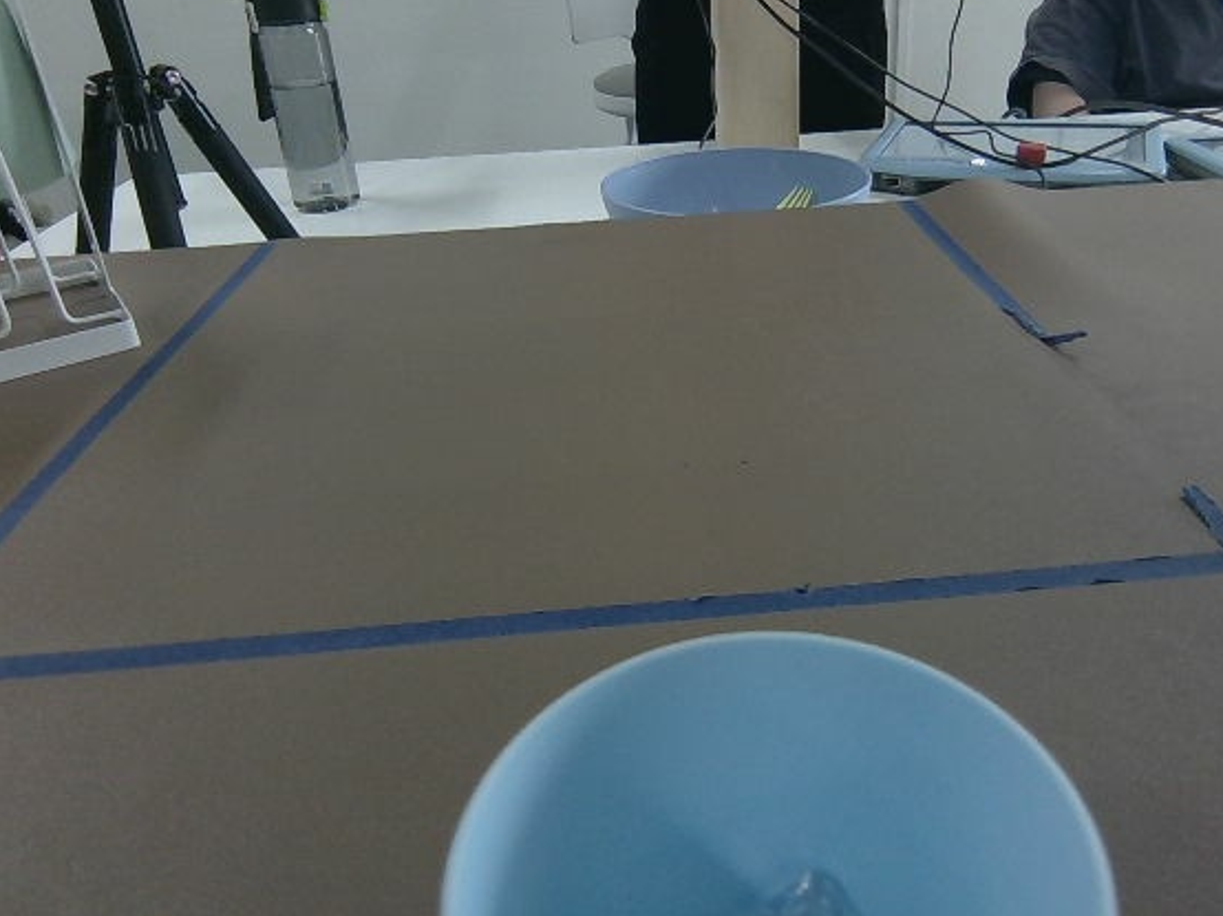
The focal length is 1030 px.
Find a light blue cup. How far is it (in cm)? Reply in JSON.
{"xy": [729, 764], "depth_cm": 17.5}
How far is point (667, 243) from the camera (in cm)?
60.5
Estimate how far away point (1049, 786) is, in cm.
14.8
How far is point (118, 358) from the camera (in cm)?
48.6
